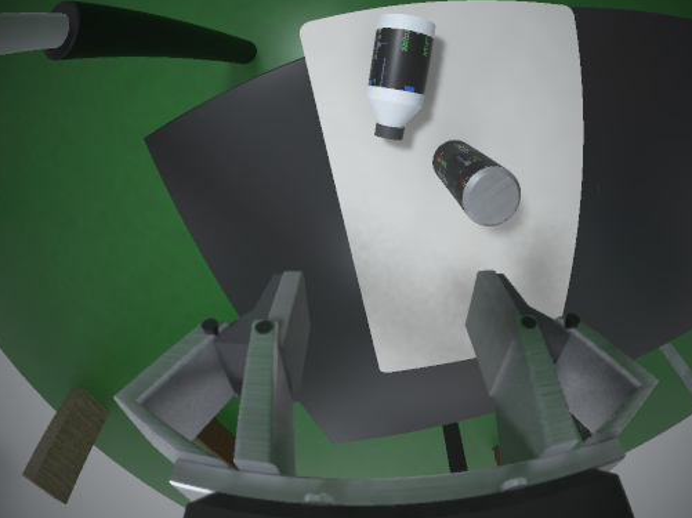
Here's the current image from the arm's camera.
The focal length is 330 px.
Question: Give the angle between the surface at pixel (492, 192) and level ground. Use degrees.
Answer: 0 degrees

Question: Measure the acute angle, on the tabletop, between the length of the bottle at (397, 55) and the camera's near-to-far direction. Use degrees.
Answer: 2 degrees

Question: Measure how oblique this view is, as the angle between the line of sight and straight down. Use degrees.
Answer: 30 degrees

